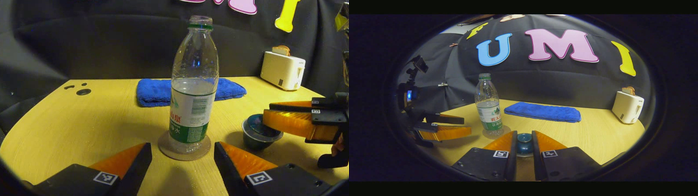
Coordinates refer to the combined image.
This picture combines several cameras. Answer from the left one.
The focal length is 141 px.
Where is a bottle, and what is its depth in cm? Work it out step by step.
Position in the image: (193, 88)
Edge pixels: (171, 81), (216, 87)
Size in the image = √((216 - 171)² + (87 - 81)²) = 45 px
Physical size ≈ 5.4 cm
Depth = focal length · physical size / size in the image = 141 · 5.4 / 45 = 16.9 cm
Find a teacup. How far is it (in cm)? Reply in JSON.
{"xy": [259, 134], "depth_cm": 18.1}
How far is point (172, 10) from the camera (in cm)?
38.9
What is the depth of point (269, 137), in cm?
17.0
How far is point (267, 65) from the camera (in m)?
0.589
